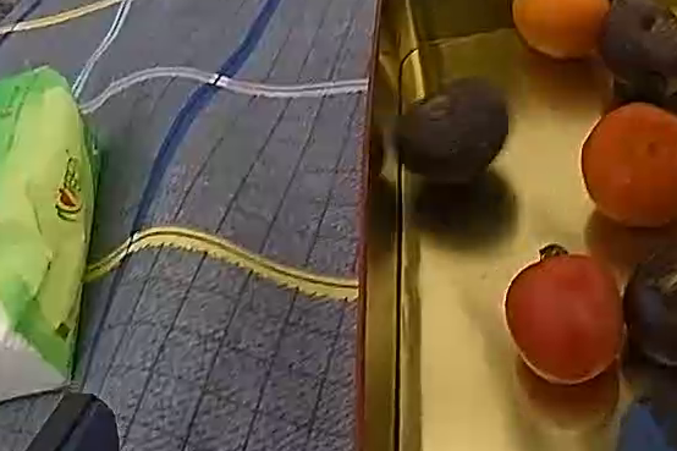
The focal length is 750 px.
I'm curious, is the red fruit at (565,314) narrower than 0.01 meters?
[A] Yes
[B] No
Answer:
[B] No
As the camera sees it, how much left or right, up or down, and forward or back does the red fruit at (565,314) need to travel to get to the gold tin tray at (468,447)?
[A] left 0.023 meters, down 0.038 meters, forward 0.008 meters
[B] right 0.023 meters, up 0.038 meters, forward 0.008 meters
[C] right 0.023 meters, down 0.038 meters, forward 0.008 meters
[D] left 0.023 meters, up 0.038 meters, forward 0.008 meters
Answer:
[A] left 0.023 meters, down 0.038 meters, forward 0.008 meters
